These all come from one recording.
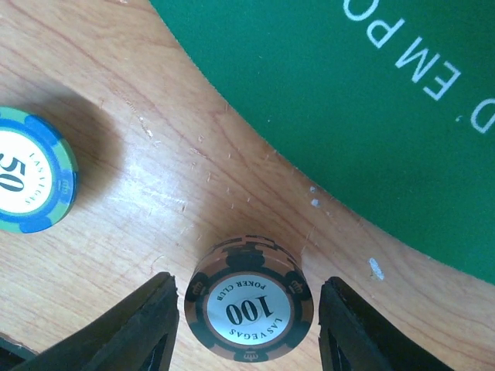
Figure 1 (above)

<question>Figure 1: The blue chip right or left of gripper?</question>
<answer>Left.</answer>
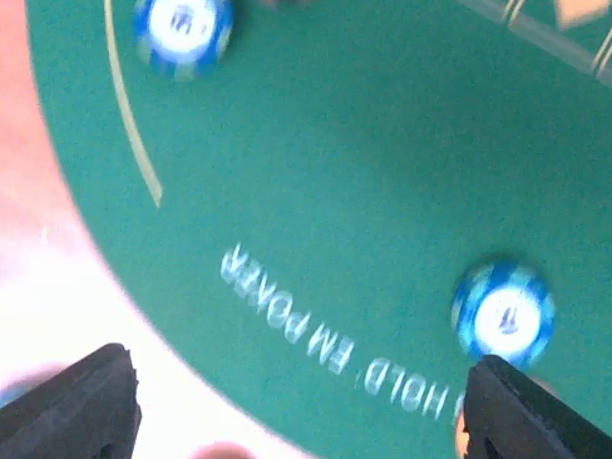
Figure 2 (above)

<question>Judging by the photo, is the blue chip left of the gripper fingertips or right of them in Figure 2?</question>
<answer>Right.</answer>
